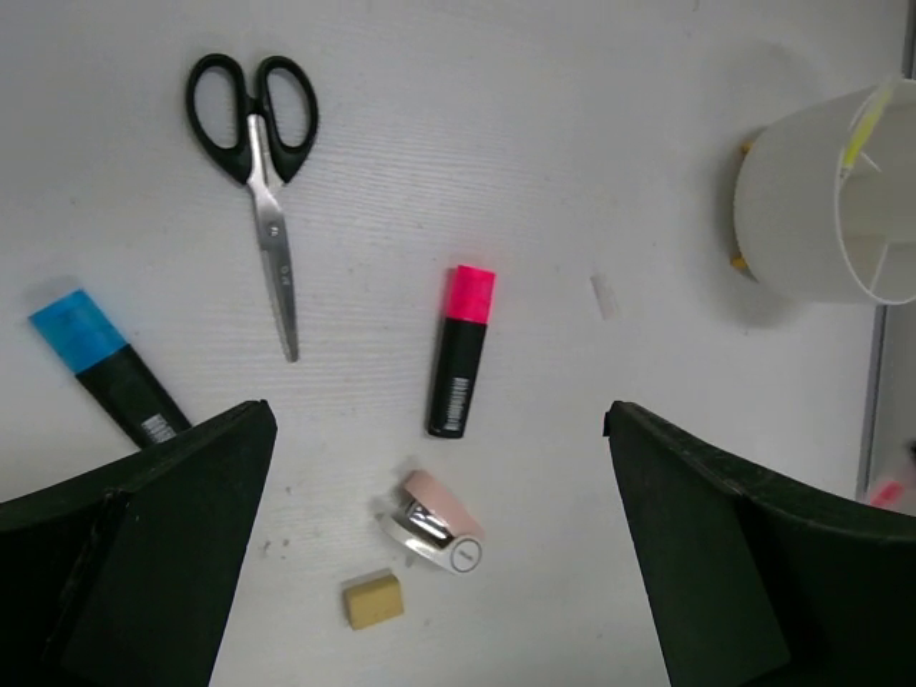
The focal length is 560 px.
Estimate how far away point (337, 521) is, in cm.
32.9
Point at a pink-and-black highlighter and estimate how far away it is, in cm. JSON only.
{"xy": [468, 299], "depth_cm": 33.3}
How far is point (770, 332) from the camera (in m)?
0.472
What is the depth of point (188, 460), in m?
0.104
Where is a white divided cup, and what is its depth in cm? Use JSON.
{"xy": [822, 236], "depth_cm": 35.9}
